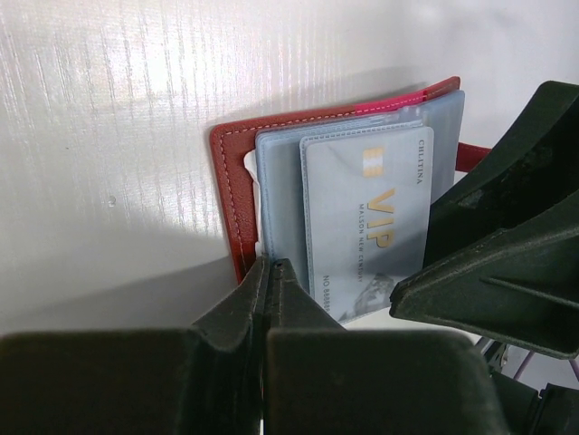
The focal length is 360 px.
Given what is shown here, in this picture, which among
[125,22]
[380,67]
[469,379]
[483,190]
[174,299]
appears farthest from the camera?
[380,67]

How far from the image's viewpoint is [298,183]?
5.37 inches

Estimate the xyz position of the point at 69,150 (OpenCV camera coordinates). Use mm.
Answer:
(-61, -19, 96)

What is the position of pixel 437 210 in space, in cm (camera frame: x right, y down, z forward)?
(6.5, -0.5, 15.8)

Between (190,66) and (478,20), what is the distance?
23.1 cm

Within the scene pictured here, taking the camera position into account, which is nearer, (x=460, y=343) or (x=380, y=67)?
(x=460, y=343)

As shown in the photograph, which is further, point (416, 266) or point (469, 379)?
point (416, 266)

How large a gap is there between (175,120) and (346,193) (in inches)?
2.64

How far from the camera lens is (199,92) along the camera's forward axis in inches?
4.64

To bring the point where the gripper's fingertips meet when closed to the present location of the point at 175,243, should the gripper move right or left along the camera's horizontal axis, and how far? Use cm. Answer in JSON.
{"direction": "left", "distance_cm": 3.4}

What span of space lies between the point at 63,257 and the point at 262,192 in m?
0.067

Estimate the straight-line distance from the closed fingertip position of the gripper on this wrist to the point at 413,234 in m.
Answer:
0.061

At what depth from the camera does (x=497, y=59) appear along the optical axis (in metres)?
0.286

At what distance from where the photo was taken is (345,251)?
5.80 inches

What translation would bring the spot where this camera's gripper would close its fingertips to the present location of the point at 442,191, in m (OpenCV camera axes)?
(0.082, -0.034, 0.029)

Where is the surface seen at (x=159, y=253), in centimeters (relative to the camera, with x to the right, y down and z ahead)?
(-4.5, 1.1, 12.0)

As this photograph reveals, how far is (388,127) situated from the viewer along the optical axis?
0.449 ft

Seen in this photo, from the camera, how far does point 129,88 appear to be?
103 mm

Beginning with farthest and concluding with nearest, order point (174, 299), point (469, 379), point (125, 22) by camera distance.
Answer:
point (174, 299)
point (125, 22)
point (469, 379)

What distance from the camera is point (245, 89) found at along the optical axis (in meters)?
0.130

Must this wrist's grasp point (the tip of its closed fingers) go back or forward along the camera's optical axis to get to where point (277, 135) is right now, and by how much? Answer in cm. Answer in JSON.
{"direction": "back", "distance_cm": 2.1}

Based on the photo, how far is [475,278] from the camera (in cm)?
13.2

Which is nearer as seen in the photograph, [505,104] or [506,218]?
[506,218]

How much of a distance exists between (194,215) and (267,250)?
0.033m

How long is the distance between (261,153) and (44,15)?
7.0cm

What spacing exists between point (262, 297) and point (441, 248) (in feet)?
0.338

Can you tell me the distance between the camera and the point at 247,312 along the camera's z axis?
86 mm
